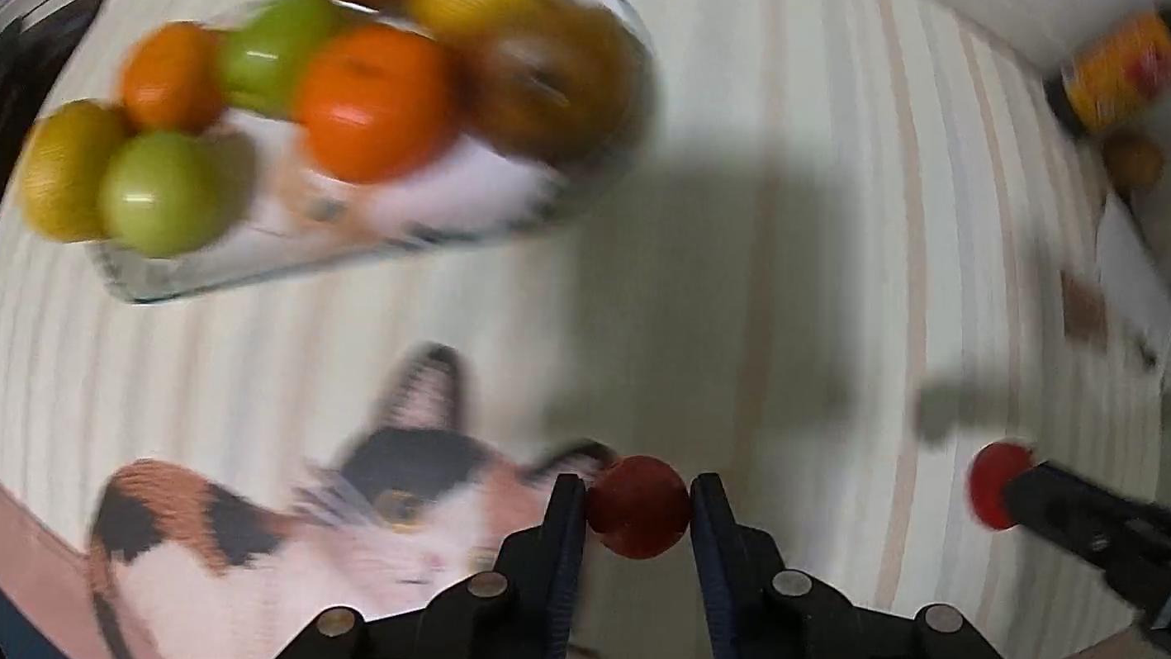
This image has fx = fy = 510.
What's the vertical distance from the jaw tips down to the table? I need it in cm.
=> About 5.5 centimeters.
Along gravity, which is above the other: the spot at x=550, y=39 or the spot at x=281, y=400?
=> The spot at x=550, y=39.
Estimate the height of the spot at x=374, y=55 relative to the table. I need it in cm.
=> About 5.6 centimeters.
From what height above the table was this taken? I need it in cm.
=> About 18.7 centimeters.
